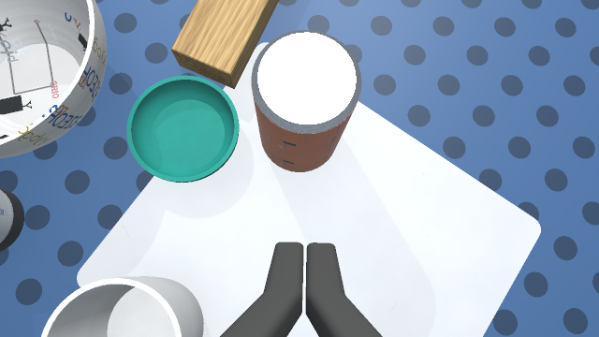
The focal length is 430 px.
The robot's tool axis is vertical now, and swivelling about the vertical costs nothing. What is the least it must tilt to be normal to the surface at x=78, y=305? Around 90 deg.
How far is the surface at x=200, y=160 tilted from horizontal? Around 1 deg.
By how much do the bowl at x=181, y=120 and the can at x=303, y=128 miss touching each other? Around 1.6 centimeters.
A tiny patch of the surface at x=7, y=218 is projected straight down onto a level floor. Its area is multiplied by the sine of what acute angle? Around 0 deg.
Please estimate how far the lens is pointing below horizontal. Around 78 deg.
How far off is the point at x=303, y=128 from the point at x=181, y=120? Around 15.7 centimeters.
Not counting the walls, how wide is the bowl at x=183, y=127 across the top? Around 8.2 centimeters.
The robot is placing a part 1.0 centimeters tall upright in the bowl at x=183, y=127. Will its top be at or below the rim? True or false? True.
